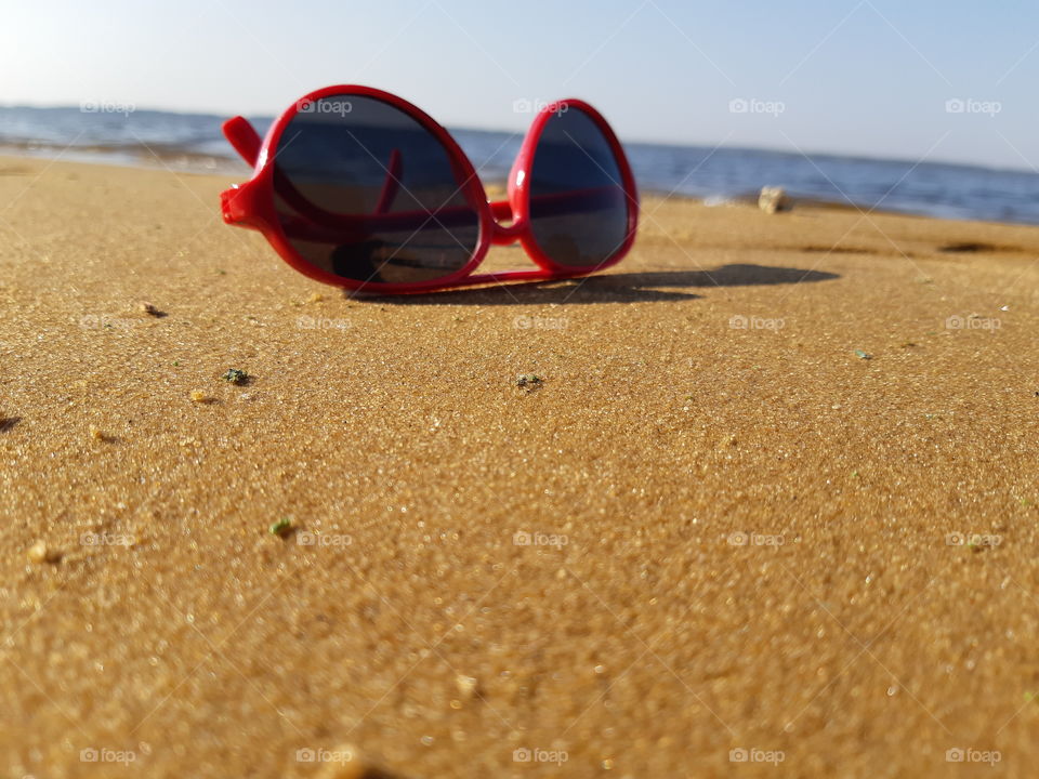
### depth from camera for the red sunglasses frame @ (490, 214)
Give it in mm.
Estimated at 310 mm.

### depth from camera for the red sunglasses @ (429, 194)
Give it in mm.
Estimated at 300 mm.

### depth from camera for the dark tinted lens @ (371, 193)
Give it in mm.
Estimated at 292 mm.

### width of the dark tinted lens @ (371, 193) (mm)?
Best guess: 64 mm.

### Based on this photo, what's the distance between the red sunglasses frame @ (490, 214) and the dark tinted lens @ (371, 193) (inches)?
It's about 1.5 in.

